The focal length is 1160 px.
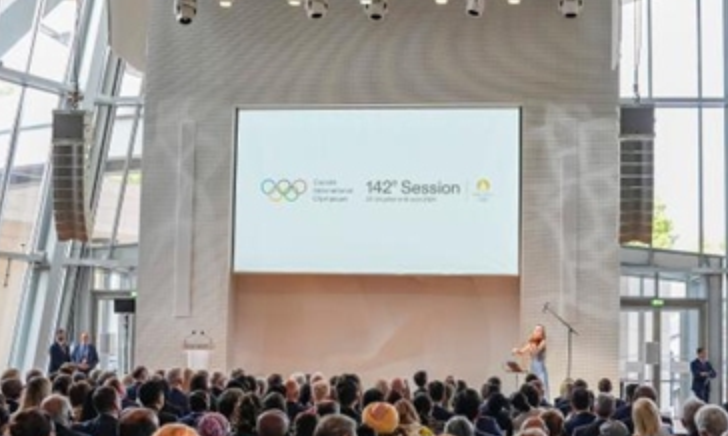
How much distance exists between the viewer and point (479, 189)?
17.3m

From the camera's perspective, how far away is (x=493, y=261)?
17.1 m

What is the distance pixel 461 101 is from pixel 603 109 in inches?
85.7

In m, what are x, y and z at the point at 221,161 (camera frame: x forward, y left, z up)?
(18.31, 2.22, 0.87)

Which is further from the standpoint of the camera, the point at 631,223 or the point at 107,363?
the point at 107,363

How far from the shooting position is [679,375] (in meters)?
21.7

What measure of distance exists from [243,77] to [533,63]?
178 inches

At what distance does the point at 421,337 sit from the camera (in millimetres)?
18167

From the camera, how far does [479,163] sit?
57.2ft

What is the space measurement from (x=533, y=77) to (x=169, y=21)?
5.84 m

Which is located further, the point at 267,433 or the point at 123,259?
the point at 123,259

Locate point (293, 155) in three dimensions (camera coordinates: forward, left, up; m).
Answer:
(17.73, 1.07, 0.94)

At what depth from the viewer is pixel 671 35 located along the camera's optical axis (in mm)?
22323

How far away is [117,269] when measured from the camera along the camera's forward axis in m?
22.0

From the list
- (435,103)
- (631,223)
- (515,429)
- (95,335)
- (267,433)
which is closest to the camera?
(267,433)

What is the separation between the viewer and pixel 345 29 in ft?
61.1

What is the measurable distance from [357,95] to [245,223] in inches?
106

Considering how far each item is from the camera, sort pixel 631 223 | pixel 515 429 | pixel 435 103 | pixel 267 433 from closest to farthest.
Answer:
pixel 267 433 → pixel 515 429 → pixel 631 223 → pixel 435 103

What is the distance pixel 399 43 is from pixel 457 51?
0.92m

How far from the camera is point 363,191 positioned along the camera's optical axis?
17.3 metres

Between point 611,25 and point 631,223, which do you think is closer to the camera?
point 631,223

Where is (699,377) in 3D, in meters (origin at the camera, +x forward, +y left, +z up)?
(18.51, -5.43, -2.57)

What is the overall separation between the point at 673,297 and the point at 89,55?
38.9 ft
